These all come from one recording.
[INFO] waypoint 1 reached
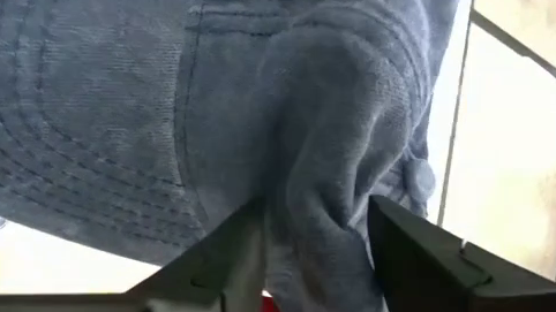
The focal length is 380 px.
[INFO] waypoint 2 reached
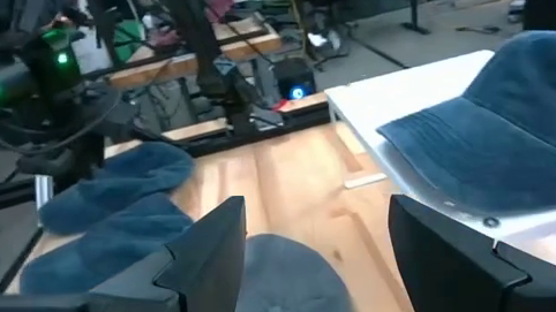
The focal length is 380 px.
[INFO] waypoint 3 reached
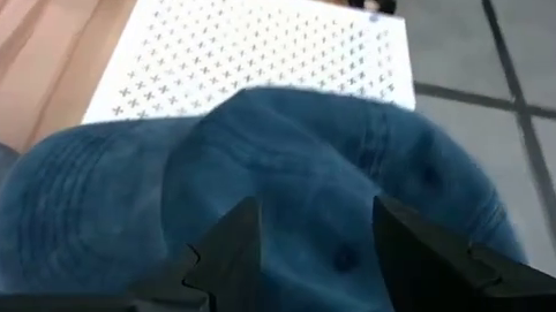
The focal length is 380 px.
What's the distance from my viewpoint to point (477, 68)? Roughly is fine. Around 75 inches
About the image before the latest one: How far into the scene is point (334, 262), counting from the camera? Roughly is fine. Around 17 inches
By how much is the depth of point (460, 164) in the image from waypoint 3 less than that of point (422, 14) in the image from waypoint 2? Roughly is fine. 189 inches
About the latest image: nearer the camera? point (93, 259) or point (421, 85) Point (93, 259)
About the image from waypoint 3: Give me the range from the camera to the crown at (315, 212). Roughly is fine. Around 7 inches
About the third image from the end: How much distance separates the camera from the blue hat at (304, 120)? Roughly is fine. Around 4 inches
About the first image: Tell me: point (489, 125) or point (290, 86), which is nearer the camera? Point (290, 86)
